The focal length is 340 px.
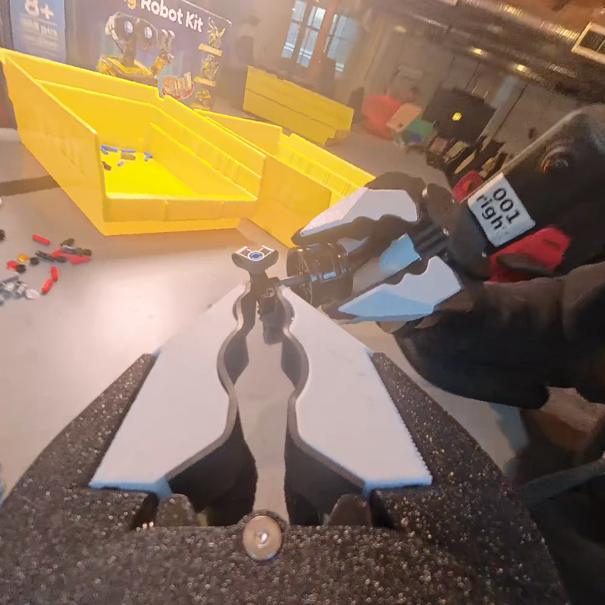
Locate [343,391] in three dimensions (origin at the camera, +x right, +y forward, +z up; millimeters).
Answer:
(10, 84, -22)

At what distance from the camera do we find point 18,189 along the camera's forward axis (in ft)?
1.181

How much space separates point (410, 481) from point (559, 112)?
6.541 m

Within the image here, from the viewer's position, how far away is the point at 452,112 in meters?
4.405

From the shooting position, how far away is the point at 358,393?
0.084 meters

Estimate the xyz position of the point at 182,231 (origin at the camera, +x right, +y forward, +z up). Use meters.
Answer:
(-0.153, 0.420, 0.088)

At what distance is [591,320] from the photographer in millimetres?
320

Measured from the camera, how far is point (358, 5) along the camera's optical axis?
16.100ft

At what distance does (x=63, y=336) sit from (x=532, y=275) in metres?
1.136

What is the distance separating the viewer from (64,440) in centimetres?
6.5

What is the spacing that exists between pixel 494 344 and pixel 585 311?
0.242ft

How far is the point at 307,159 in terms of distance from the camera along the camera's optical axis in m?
0.662

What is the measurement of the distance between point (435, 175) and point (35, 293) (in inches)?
70.71

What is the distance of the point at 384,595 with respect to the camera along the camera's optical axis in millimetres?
45

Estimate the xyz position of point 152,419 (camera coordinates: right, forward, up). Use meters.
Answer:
(-0.034, 0.072, -0.026)

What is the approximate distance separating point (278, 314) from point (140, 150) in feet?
1.942

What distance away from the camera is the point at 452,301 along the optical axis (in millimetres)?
201
